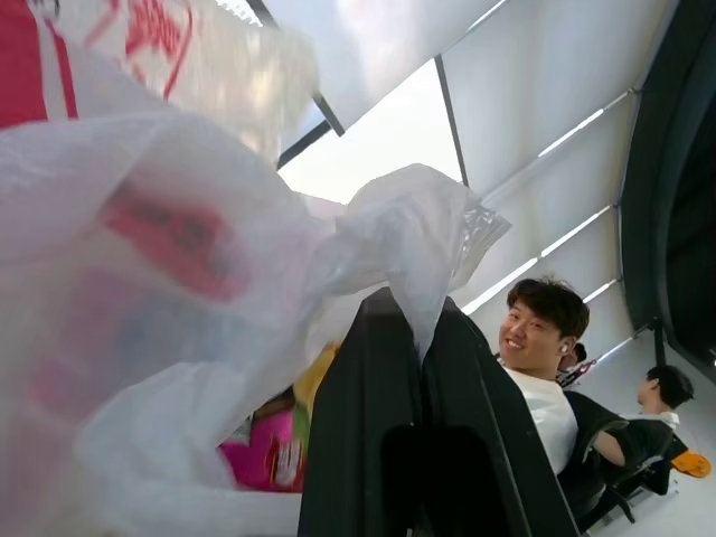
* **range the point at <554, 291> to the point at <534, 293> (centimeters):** 4.5
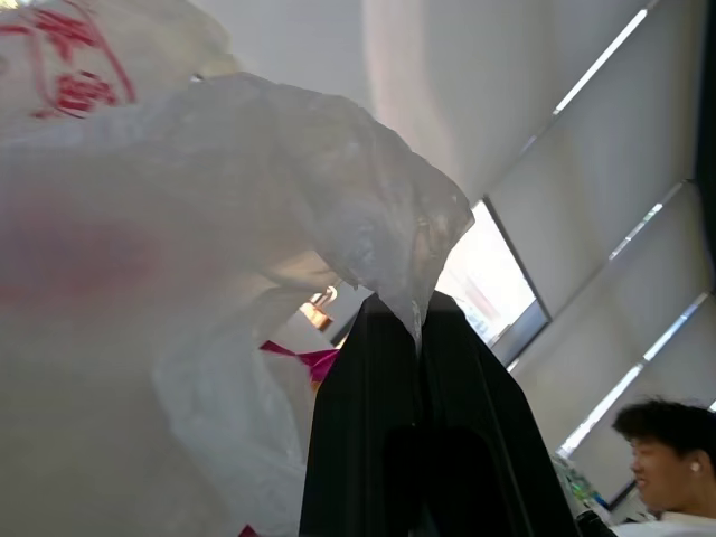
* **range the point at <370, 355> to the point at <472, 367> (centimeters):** 1.6
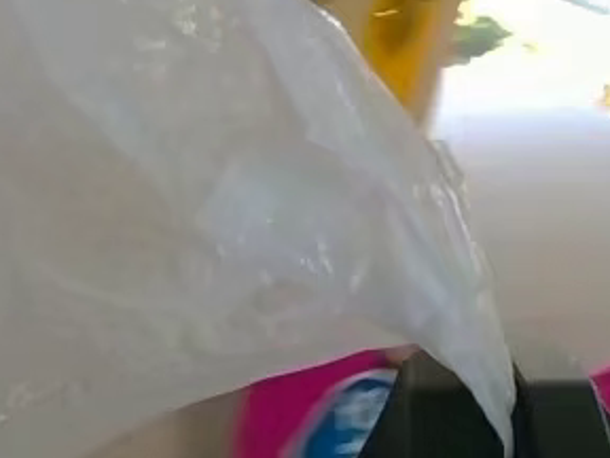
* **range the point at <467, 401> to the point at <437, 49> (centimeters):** 44.6
